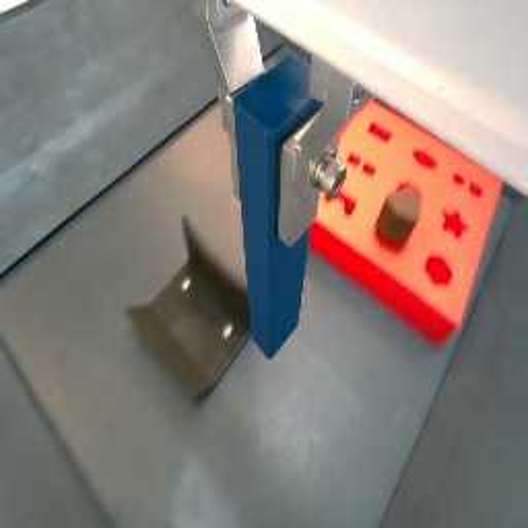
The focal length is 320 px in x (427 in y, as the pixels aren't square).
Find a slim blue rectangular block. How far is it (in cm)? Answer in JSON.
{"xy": [279, 102], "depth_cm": 11.9}
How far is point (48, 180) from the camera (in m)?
0.456
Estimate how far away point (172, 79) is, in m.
0.552
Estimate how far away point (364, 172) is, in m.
0.487
